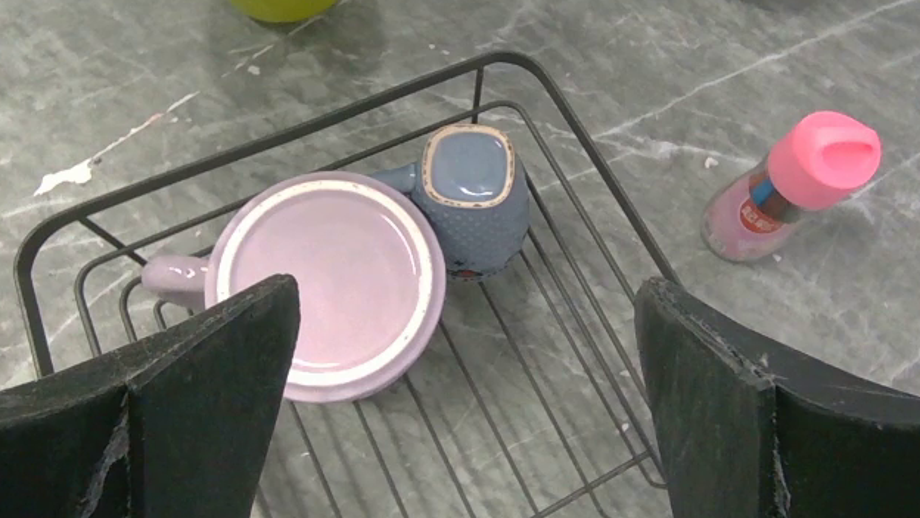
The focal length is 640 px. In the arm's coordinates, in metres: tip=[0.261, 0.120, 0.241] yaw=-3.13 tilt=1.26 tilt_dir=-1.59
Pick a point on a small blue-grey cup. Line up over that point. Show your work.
Small blue-grey cup: at (463, 185)
Where the gripper would land: (444, 399)
Gap right in the image ≈ 0.004 m
Gap up in the image ≈ 0.082 m
Image right, in the arm's axes = (cos(yaw), sin(yaw)) = (cos(-3.13), sin(-3.13)) = (-1.000, -0.012)
Image up, in the arm's axes = (-sin(yaw), cos(yaw)) = (0.012, -1.000)
Move = gap right * image right + gap up * image up = 0.004 * (-1.000, -0.012) + 0.082 * (0.012, -1.000) = (-0.003, -0.082) m
Goal = tip + move = (0.261, 0.120) + (-0.003, -0.082) = (0.258, 0.038) m
Length of the move = sqrt((-0.003)^2 + (-0.082)^2) = 0.082 m
Lined up before the move (within 0.02 m)? 0.082 >= 0.02, so no
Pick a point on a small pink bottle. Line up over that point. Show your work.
Small pink bottle: at (820, 164)
Where the gripper would land: (444, 399)
Gap right in the image ≈ 0.171 m
Gap up in the image ≈ 0.095 m
Image right, in the arm's axes = (cos(yaw), sin(yaw)) = (cos(-3.13), sin(-3.13)) = (-1.000, -0.012)
Image up, in the arm's axes = (-sin(yaw), cos(yaw)) = (0.012, -1.000)
Move = gap right * image right + gap up * image up = 0.171 * (-1.000, -0.012) + 0.095 * (0.012, -1.000) = (-0.170, -0.097) m
Goal = tip + move = (0.261, 0.120) + (-0.170, -0.097) = (0.091, 0.023) m
Length of the move = sqrt((-0.170)^2 + (-0.097)^2) = 0.196 m
Lined up before the move (within 0.02 m)? 0.196 >= 0.02, so no
